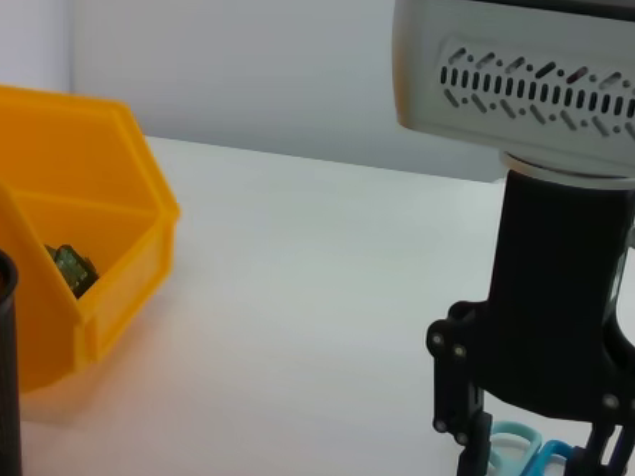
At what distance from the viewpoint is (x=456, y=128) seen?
0.268 m

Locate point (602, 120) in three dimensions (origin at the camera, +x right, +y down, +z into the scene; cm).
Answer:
(8.0, -3.3, 24.7)

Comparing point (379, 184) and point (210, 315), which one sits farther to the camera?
point (379, 184)

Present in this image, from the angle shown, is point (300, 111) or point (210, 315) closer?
point (210, 315)

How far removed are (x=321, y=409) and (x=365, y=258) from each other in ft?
0.627

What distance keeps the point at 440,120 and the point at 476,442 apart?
15.6cm

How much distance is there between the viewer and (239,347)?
0.489 m

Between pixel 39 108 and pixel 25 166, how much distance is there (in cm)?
3.6

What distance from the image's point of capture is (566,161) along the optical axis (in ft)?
0.858

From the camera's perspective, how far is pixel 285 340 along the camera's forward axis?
0.501m

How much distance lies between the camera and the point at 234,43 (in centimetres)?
82.4

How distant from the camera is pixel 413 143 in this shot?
0.843 m

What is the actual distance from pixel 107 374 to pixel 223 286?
0.121 meters

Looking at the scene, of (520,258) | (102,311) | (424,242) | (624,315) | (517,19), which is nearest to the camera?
(517,19)

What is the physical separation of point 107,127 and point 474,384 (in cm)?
26.1

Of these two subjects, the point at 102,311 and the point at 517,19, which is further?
the point at 102,311

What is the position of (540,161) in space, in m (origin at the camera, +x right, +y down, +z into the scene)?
(0.069, -0.023, 0.271)

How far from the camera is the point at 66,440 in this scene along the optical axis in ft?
1.315

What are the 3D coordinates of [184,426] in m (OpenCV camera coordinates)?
(-0.063, 0.090, 0.419)

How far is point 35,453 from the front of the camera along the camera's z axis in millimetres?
390

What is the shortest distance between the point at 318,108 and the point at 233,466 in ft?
1.645

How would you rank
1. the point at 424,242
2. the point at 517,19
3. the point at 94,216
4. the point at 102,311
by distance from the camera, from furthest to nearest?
the point at 424,242, the point at 94,216, the point at 102,311, the point at 517,19

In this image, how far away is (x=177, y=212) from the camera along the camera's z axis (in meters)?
0.503
